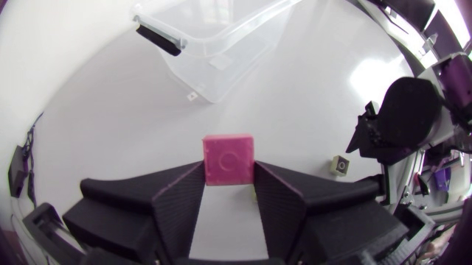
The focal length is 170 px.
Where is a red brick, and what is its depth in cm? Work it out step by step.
Location: (229, 159)
Edge pixels: (203, 161), (253, 159)
Size in pixels = sqrt((253 - 203)^2 + (161 - 159)^2) = 50 px
True size: about 3.1 cm
Distance = focal length * true size / size in pixels = 170 * 3.1 / 50 = 10.5 cm
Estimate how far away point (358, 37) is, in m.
0.44
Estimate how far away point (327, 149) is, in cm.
28.4
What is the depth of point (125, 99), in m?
0.32
